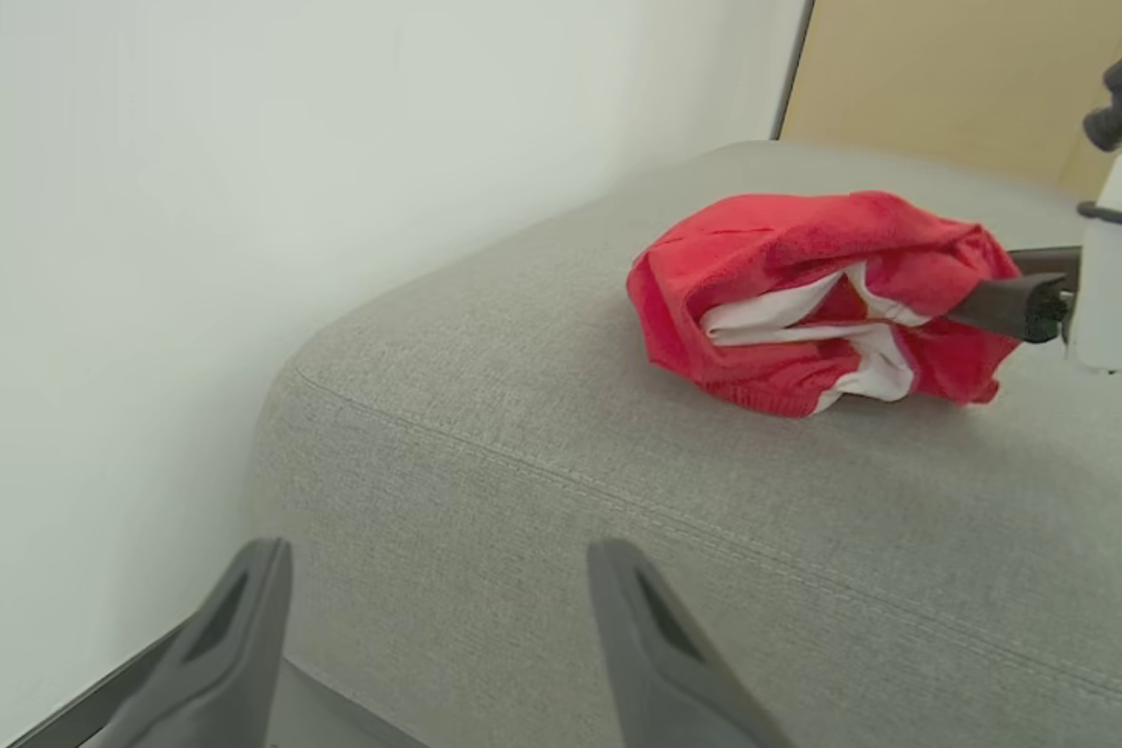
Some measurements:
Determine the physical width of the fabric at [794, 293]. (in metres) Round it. around 0.13 m
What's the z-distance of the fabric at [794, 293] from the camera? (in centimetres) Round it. around 33 cm
